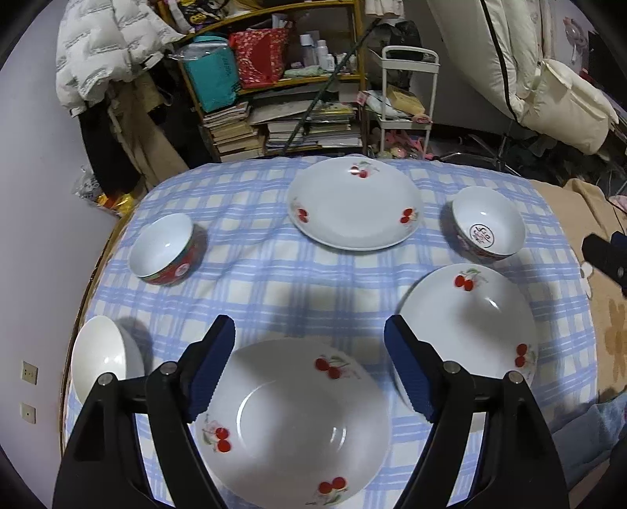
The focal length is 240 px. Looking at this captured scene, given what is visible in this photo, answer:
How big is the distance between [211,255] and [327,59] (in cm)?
88.4

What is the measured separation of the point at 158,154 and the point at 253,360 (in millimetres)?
1007

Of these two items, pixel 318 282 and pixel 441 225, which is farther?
pixel 441 225

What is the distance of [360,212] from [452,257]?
0.14 metres

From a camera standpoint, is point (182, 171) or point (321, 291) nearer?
point (321, 291)

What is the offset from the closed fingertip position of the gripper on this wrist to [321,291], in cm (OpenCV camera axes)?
(1.3, 0.5, 13.6)

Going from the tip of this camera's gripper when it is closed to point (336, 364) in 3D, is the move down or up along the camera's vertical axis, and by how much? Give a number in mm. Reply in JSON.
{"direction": "down", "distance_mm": 64}

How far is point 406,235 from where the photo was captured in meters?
0.27

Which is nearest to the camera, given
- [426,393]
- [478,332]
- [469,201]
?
[426,393]

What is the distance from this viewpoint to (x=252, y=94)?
0.80 meters

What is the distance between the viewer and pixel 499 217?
0.26 meters

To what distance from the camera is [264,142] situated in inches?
38.20

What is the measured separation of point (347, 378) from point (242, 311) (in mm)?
137

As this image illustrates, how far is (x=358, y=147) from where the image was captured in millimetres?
962

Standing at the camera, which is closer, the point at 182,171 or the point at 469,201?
the point at 469,201

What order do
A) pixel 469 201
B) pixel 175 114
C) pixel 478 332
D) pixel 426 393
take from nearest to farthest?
pixel 426 393 → pixel 478 332 → pixel 469 201 → pixel 175 114

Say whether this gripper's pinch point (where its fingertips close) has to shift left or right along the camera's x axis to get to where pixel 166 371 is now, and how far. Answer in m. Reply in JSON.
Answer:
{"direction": "left", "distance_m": 0.048}

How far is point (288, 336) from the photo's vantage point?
24.1 cm

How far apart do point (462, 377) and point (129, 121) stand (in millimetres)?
1112

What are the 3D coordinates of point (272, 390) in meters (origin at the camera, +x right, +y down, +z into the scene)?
(-0.037, 0.132, 0.208)

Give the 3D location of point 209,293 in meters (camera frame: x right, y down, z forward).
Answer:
(-0.124, 0.047, 0.278)

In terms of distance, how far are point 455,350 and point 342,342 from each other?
0.12m

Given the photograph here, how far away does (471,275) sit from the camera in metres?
0.23

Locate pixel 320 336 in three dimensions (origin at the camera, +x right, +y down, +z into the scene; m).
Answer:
(0.011, 0.083, 0.240)

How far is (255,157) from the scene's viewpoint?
39.29 inches

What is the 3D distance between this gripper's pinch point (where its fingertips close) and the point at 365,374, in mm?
103

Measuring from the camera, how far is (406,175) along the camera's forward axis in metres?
0.36
